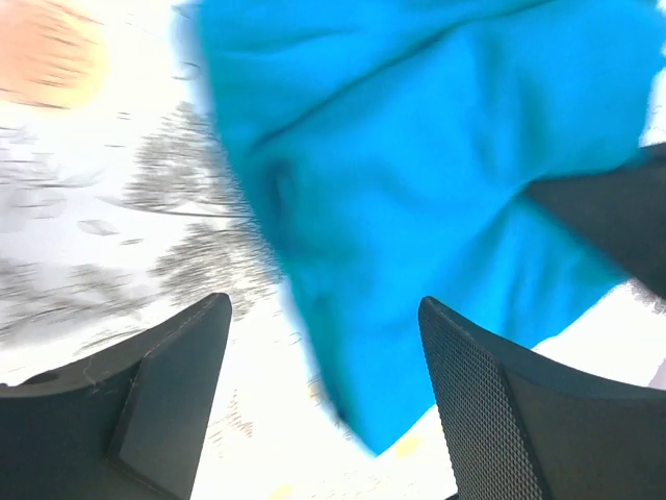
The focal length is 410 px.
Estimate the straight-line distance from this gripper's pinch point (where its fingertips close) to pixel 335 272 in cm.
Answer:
2.0

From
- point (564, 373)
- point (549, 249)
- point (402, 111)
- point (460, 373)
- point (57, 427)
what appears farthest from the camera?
point (549, 249)

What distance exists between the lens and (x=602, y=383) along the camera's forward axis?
6.9 centimetres

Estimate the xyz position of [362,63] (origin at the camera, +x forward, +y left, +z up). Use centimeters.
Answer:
(14.5, -1.4, 6.8)

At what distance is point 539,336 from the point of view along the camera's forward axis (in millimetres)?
242

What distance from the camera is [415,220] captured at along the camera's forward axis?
169 millimetres

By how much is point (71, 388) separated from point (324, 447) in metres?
0.21

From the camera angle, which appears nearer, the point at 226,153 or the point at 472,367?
the point at 472,367

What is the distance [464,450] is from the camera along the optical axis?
9.8 cm

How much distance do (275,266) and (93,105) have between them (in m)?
0.09

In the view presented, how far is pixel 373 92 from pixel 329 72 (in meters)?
0.02

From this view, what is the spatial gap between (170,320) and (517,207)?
17.0 centimetres

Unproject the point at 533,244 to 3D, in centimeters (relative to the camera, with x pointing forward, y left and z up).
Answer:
(21.4, -11.0, 0.5)

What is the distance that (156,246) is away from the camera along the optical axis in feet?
0.47

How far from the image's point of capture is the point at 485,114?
16.6cm

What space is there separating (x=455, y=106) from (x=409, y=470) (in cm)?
28.2

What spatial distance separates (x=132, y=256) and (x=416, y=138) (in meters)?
0.11

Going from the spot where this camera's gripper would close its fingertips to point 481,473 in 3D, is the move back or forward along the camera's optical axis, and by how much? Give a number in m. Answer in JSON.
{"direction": "back", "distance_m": 0.062}

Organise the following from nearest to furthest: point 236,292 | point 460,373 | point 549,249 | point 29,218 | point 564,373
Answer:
point 564,373 → point 460,373 → point 29,218 → point 236,292 → point 549,249

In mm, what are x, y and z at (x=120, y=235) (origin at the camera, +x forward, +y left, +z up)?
(137, 69, 6)

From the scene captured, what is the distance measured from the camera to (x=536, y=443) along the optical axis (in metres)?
0.06

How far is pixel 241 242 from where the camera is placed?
0.16 meters

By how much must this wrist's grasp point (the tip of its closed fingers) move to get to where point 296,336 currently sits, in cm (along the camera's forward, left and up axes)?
(4.8, 1.2, -2.2)

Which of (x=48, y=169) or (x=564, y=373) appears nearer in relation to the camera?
(x=564, y=373)

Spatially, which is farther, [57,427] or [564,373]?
[564,373]

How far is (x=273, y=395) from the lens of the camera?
0.21 m

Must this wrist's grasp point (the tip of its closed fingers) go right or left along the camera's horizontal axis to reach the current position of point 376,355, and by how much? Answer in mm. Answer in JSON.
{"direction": "right", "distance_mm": 25}
